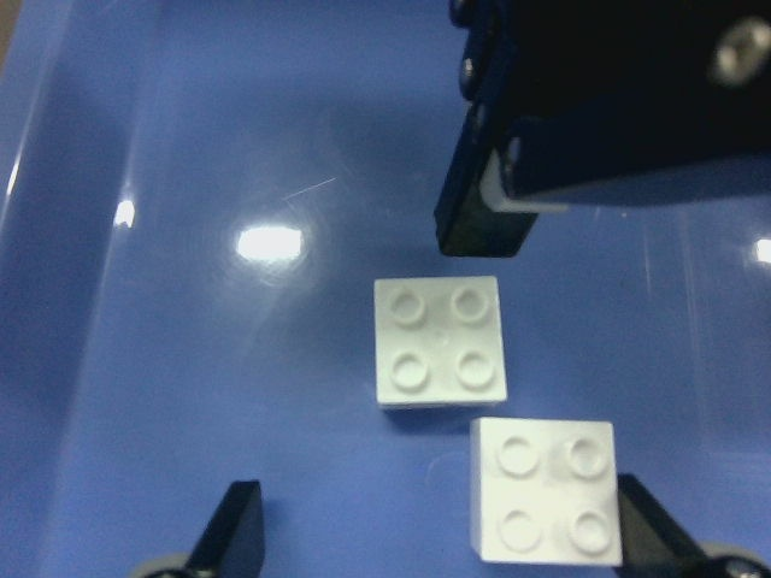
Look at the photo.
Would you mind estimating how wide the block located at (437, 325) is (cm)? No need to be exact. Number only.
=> 3
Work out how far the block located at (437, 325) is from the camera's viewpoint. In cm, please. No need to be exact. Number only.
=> 14
